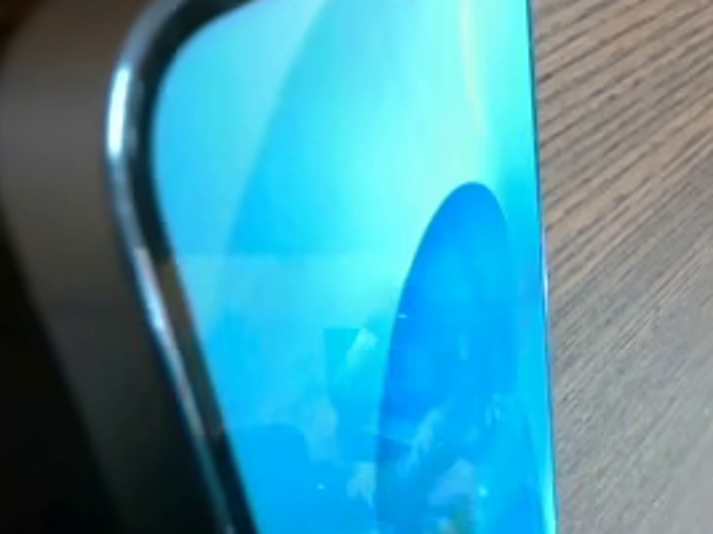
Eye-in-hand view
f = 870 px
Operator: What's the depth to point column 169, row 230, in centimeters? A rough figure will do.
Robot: It's roughly 5 centimeters from the lens.
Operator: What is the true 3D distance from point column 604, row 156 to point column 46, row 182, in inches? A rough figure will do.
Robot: Roughly 4 inches in a straight line.
